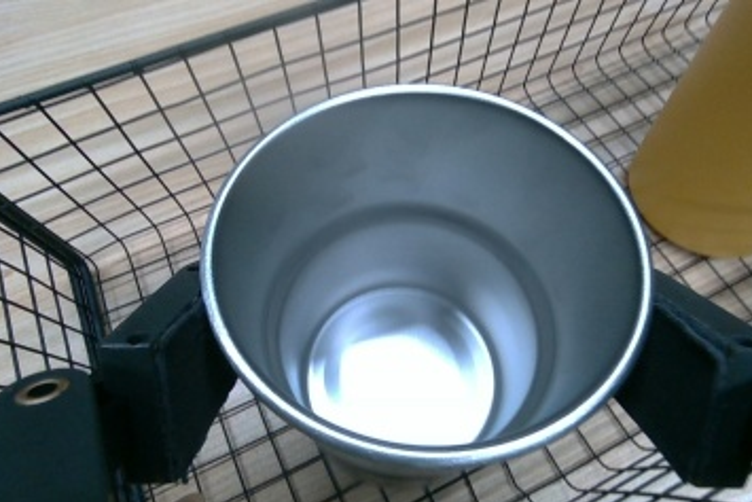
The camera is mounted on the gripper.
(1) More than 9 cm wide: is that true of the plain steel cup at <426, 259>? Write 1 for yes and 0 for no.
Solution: 0
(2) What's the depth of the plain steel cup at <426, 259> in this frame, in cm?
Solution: 12.7
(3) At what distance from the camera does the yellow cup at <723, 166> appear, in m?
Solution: 0.135
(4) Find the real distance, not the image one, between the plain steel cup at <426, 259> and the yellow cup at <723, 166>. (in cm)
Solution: 9.4
